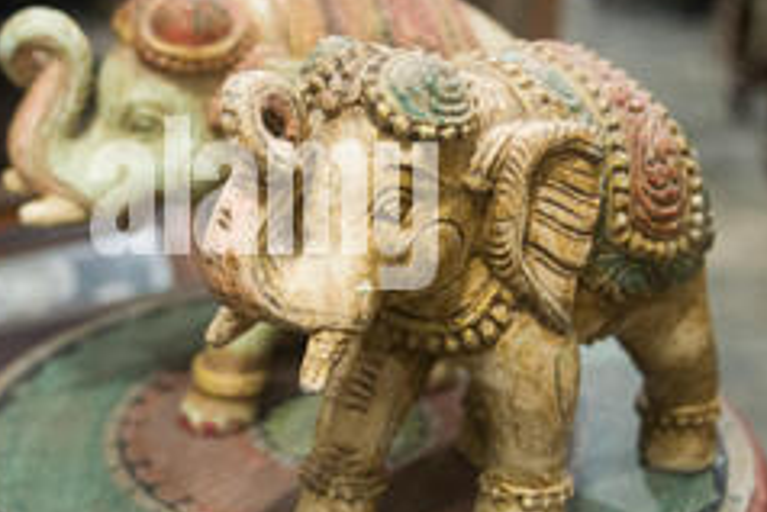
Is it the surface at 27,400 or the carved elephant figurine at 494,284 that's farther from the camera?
the surface at 27,400

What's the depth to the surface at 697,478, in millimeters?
1085 mm

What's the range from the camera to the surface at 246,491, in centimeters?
108.1 cm

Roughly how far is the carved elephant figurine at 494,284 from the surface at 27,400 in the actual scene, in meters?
0.361 m

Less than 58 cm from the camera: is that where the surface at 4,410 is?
no

